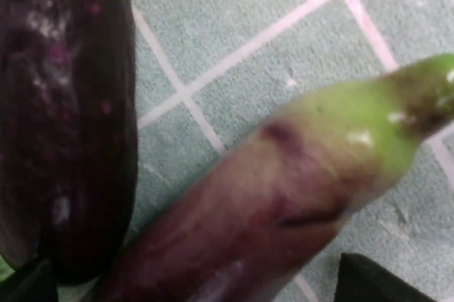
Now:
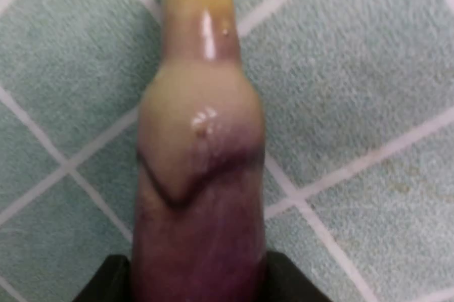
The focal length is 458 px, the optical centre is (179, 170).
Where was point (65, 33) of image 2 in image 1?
out of view
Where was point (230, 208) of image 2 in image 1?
moved
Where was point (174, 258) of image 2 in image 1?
moved
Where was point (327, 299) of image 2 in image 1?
on the gripper
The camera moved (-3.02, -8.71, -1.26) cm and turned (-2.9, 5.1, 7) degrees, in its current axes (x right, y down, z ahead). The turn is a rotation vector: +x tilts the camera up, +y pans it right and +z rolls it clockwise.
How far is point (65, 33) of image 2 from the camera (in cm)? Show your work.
Same point in image 1: out of view, so can't triangulate
Depth by eye ≈ 10.5 cm
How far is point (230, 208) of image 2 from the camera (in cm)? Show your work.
Same point in image 1: it moved, so can't triangulate
Depth by eye ≈ 8.6 cm
